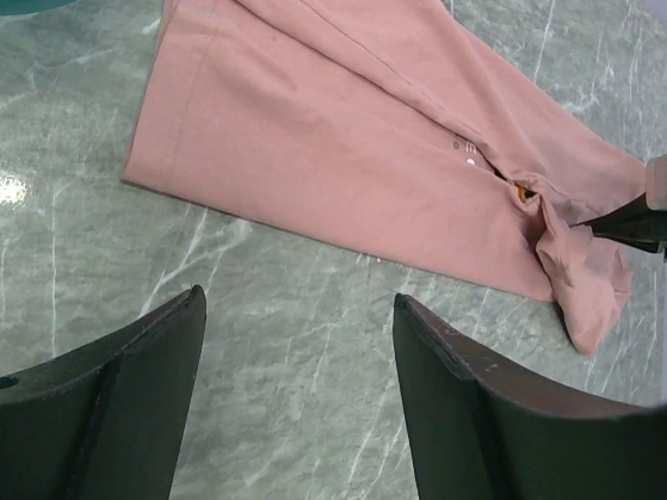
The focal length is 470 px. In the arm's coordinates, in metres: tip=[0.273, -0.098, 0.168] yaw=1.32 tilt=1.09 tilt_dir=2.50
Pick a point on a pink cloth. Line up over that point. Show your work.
Pink cloth: pixel (316, 88)
Spot straight below the gripper: (153, 292)
Offset right in the image ≈ 0.109 m
Offset up in the image ≈ 0.148 m
Image right, in the arm's axes = (cos(yaw), sin(yaw)) = (cos(1.32), sin(1.32)) = (0.248, 0.969)
Image up, in the arm's axes = (-sin(yaw), cos(yaw)) = (-0.969, 0.248)
Move = offset right × image right + offset up × image up = 0.109 × (0.248, 0.969) + 0.148 × (-0.969, 0.248) = (-0.116, 0.142) m
Goal = tip + move = (0.273, -0.098) + (-0.116, 0.142) = (0.157, 0.044) m
Distance to move = √((-0.116)² + 0.142²) = 0.183 m
Lined up before moving (within 0.02 m)? 0.183 ≥ 0.02, so no
